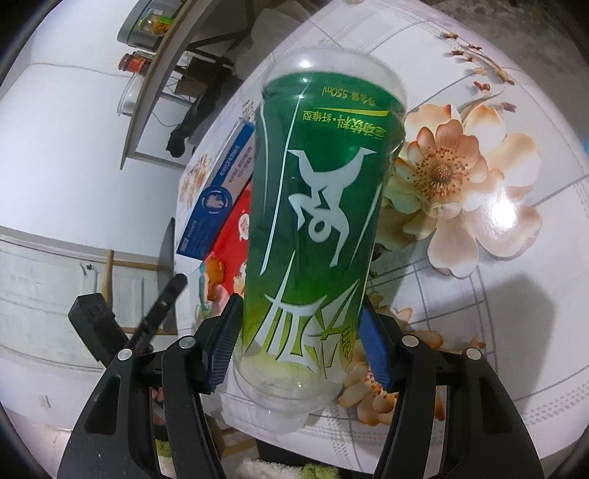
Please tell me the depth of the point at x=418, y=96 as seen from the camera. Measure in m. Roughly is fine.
Its depth is about 0.12 meters.

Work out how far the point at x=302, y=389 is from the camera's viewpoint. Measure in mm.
Close to 86 millimeters.

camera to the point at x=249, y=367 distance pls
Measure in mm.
The depth is 92 millimeters.

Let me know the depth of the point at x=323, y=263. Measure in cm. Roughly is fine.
About 8 centimeters.

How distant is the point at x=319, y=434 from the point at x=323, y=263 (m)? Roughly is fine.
It comes to 0.15 meters.

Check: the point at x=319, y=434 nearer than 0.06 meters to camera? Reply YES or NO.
NO.

